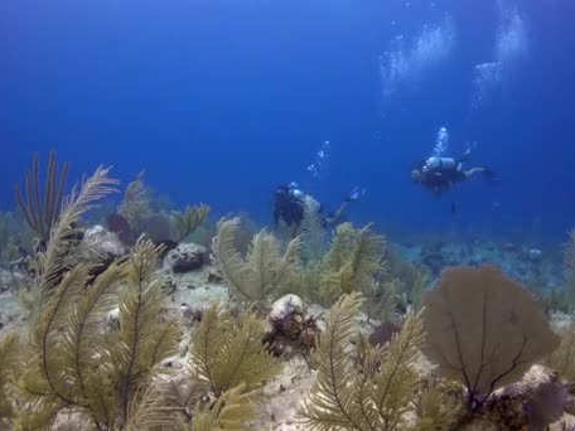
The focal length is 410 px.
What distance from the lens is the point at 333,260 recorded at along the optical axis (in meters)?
5.79

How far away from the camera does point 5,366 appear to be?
316 centimetres

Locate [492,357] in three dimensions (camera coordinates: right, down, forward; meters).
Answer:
(1.45, 1.01, 2.80)

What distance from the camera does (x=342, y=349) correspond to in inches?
95.4

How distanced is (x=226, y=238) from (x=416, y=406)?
2.95m

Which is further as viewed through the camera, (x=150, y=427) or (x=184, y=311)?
(x=184, y=311)

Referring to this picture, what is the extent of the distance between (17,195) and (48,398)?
5463mm

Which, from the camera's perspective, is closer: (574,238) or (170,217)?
(574,238)

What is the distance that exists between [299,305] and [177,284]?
3.14 m

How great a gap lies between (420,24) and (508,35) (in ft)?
62.6

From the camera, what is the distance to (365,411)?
2.53m

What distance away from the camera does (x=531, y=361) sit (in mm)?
2775

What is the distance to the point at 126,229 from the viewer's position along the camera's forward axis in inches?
311

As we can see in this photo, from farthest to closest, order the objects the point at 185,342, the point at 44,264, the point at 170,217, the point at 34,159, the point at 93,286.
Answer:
the point at 170,217 → the point at 34,159 → the point at 185,342 → the point at 44,264 → the point at 93,286

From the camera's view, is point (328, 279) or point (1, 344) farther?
point (328, 279)

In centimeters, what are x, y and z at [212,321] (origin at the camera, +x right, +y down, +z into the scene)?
(-52, 75, 294)

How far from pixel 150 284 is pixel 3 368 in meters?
1.43

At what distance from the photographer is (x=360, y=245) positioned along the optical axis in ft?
16.8

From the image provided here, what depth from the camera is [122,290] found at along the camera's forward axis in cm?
284

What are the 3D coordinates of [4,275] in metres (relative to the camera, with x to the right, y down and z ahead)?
(-5.94, 1.27, 9.19)

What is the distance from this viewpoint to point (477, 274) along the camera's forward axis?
287 centimetres

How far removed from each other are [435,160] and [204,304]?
9.31 metres

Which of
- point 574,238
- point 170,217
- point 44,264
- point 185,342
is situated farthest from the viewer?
point 170,217
